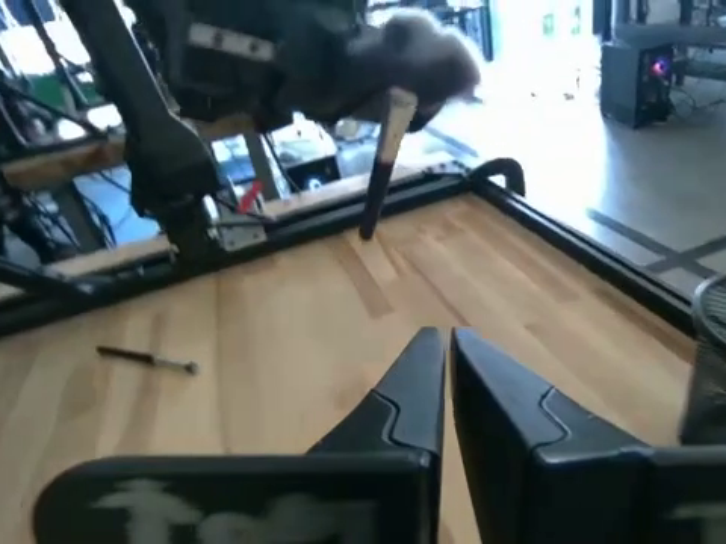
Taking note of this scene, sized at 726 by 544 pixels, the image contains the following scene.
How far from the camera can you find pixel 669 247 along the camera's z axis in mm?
1866

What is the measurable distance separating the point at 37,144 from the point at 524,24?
433.3cm

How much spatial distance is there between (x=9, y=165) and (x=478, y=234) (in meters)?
1.495

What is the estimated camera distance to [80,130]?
1649mm

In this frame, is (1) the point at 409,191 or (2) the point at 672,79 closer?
(1) the point at 409,191

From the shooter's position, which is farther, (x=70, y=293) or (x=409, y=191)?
(x=409, y=191)

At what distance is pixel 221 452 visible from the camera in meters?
0.367

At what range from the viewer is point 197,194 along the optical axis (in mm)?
580

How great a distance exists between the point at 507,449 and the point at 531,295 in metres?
0.397

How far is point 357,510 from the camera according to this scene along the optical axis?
0.035m

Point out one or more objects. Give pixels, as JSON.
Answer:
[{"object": "dark handle", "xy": [377, 188]}]

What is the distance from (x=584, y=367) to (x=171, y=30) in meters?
0.342

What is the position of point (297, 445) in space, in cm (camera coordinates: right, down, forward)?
(-4.6, 12.3, 35.5)

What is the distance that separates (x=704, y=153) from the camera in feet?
8.253

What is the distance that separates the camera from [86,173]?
1.497 metres

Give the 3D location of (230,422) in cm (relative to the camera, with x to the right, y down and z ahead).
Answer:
(-10.1, 11.6, 39.0)

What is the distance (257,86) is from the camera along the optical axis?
11.41 inches

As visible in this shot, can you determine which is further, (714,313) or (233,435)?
(233,435)
